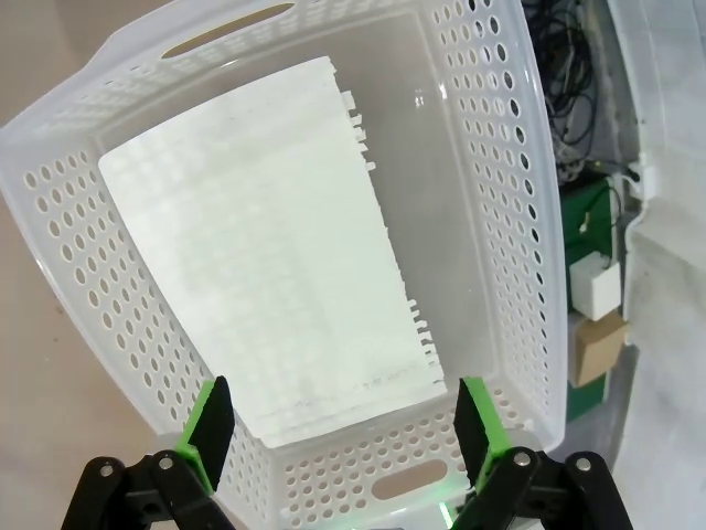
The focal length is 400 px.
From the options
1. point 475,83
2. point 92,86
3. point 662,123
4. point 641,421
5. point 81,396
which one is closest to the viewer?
point 92,86

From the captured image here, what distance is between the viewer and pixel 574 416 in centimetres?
144.5

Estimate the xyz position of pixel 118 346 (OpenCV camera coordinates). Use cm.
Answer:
(-10.7, 3.3, 15.9)

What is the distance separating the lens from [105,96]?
133 millimetres

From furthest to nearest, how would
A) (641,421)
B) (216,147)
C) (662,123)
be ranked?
(641,421), (662,123), (216,147)

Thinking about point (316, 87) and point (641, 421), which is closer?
point (316, 87)

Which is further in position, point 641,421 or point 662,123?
point 641,421

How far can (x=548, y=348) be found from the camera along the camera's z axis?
20.2cm

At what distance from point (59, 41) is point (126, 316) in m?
0.16

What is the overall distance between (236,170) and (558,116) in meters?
1.20

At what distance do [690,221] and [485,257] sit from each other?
126.7 centimetres

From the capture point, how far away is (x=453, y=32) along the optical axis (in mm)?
161

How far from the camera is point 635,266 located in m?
1.27

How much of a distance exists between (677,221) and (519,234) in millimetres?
1319

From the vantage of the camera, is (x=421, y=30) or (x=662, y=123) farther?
(x=662, y=123)

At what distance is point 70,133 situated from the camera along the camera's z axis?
148 millimetres

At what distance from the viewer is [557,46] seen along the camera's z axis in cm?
97.6

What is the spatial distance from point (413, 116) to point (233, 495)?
24.1 centimetres

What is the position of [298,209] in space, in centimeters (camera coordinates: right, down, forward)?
(-2.9, -3.5, 21.2)

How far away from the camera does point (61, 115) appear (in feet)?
0.39

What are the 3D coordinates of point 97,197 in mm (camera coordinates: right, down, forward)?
(-131, -40, 174)

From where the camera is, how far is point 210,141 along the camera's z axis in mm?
188

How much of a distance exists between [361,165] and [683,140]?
127.9 cm
